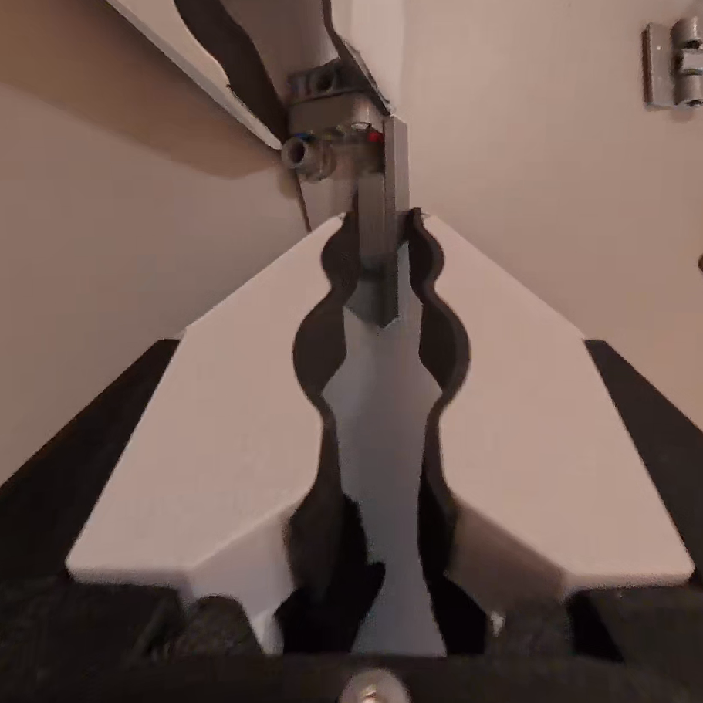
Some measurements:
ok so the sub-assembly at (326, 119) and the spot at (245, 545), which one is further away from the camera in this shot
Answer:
The sub-assembly at (326, 119).
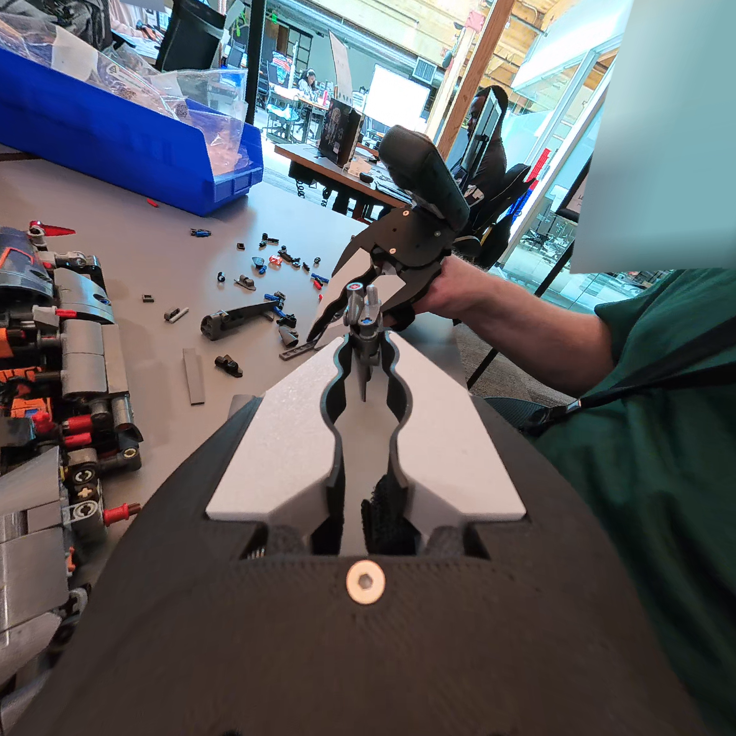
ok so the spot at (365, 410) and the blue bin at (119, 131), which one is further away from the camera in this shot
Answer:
The blue bin at (119, 131).
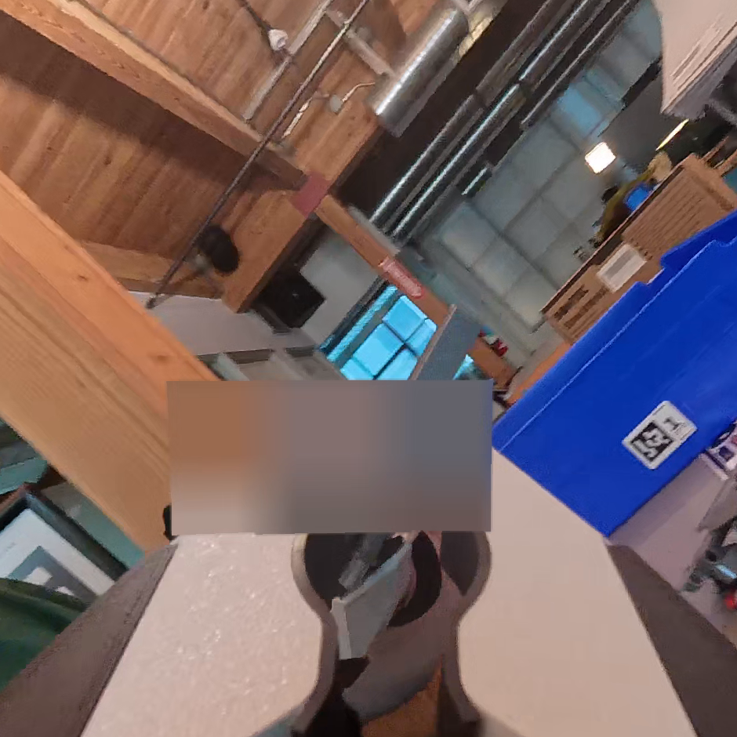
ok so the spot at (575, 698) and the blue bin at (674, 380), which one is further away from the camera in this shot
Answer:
The blue bin at (674, 380).
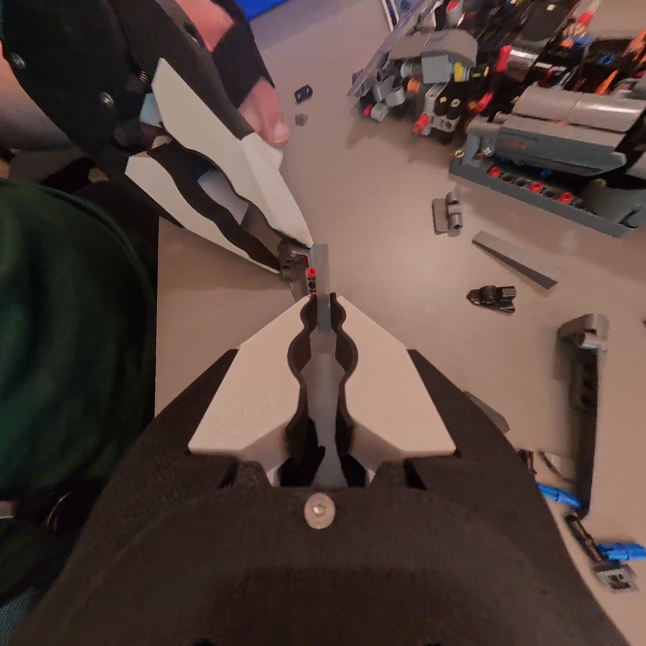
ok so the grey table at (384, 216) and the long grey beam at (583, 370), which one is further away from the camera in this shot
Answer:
The grey table.
